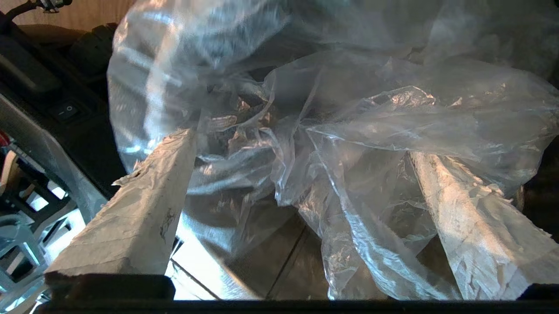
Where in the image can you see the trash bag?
(371, 131)

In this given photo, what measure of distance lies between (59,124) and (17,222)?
197mm

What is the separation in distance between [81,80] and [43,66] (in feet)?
0.140

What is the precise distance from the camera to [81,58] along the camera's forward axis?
404mm

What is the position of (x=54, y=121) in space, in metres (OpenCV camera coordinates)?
(-0.268, -0.044, 0.334)

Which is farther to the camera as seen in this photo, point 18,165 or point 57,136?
point 18,165

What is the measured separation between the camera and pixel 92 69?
1.326 ft

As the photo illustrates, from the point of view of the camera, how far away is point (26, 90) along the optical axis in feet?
1.104

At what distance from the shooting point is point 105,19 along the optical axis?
20.74 inches

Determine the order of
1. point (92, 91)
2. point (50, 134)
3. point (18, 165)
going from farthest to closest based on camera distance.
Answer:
point (18, 165)
point (92, 91)
point (50, 134)

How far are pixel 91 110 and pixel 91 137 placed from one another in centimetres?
4.1

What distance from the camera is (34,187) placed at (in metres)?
0.544

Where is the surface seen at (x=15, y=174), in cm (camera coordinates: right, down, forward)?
(-48.9, 3.0, 51.8)

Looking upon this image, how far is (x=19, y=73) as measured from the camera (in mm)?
342

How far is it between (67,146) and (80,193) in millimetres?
79

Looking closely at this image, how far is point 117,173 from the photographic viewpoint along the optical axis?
376 millimetres

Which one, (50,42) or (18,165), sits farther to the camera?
(18,165)

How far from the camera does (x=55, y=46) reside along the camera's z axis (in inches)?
15.92
